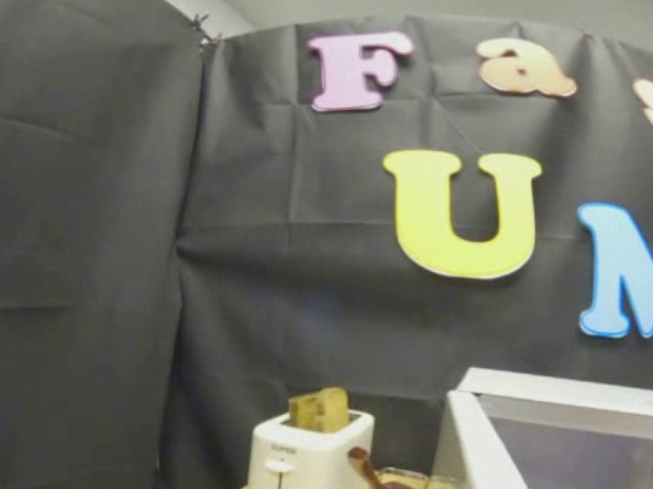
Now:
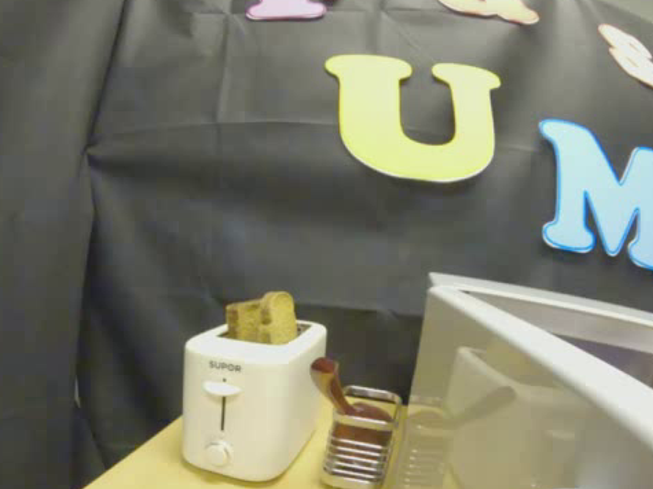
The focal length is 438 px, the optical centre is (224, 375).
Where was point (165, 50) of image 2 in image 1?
[242, 143]
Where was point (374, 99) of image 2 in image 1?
[427, 198]
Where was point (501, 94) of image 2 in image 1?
[542, 181]
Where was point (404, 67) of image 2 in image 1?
[454, 162]
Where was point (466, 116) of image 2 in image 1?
[510, 209]
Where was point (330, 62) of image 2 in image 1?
[388, 159]
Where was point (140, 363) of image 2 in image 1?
[216, 438]
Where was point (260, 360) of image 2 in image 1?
[311, 446]
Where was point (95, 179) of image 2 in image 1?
[182, 269]
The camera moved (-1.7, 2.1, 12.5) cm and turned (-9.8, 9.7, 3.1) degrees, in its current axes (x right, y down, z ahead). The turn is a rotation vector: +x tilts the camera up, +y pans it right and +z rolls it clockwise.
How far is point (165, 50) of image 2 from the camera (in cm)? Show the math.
Match in image 1: (242, 143)
Lens distortion: too large to triangulate
Depth: about 73.7 cm
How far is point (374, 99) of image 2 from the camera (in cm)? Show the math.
Match in image 1: (427, 198)
Lens distortion: too large to triangulate
Depth: about 67.1 cm
